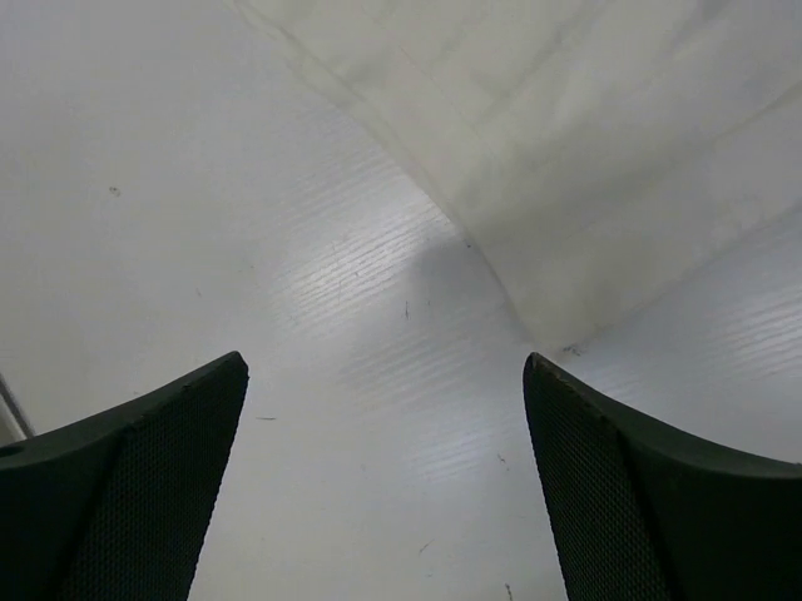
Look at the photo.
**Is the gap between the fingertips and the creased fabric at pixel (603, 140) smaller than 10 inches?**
Yes

